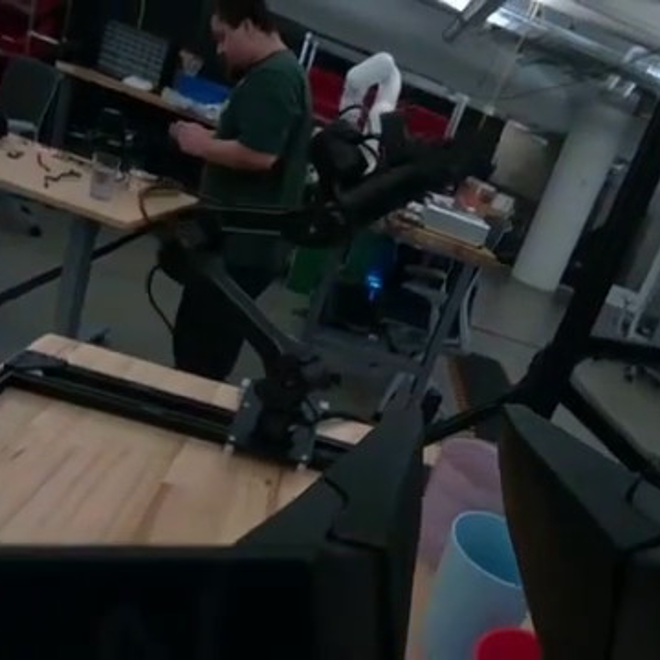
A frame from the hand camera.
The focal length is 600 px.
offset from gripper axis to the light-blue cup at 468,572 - right: 24 mm, then down: 230 mm
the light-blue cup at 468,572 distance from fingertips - 321 mm
